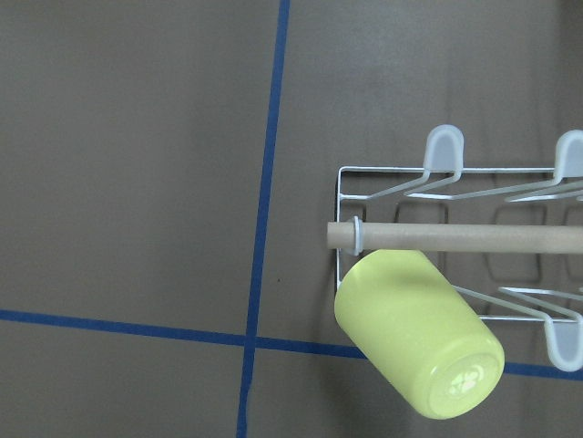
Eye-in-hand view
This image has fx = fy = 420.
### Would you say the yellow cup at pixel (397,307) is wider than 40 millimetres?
Yes

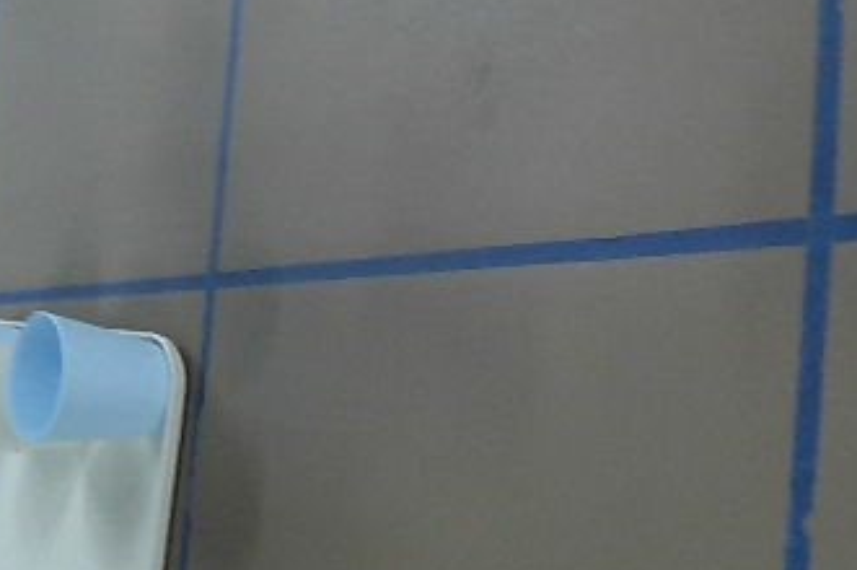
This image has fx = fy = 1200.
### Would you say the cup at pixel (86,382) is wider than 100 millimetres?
No

